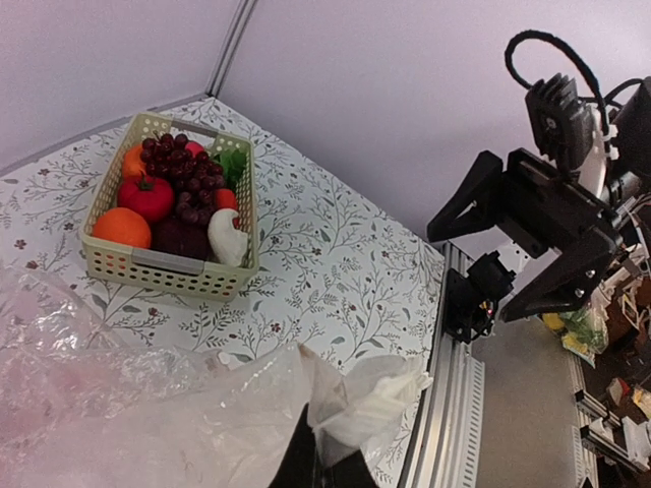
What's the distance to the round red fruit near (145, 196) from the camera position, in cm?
40.2

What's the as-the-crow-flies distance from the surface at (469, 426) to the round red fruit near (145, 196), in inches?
23.0

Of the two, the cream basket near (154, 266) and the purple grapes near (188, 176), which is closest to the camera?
cream basket

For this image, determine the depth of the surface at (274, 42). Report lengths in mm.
744

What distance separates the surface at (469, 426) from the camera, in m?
0.468

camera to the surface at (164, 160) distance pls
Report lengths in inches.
17.4

